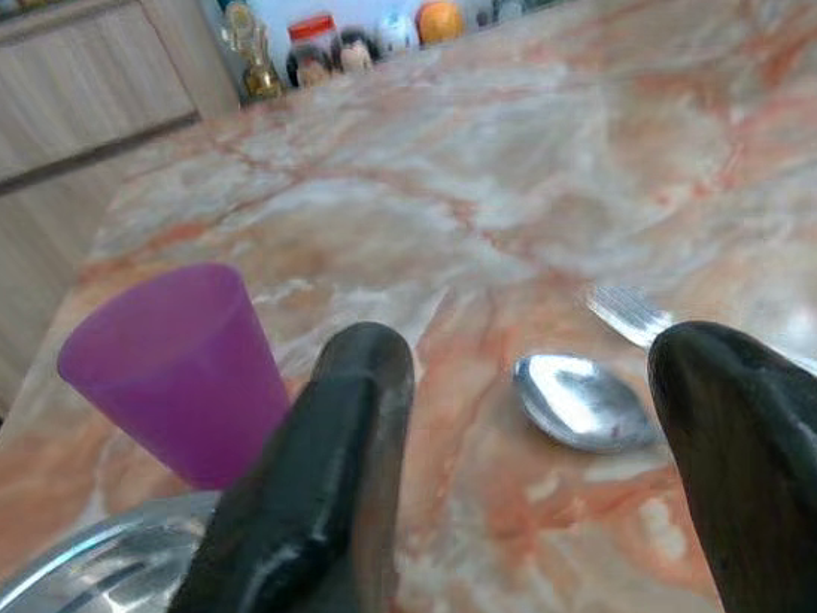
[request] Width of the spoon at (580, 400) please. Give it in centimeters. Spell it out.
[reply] five centimetres
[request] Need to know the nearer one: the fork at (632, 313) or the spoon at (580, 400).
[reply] the spoon
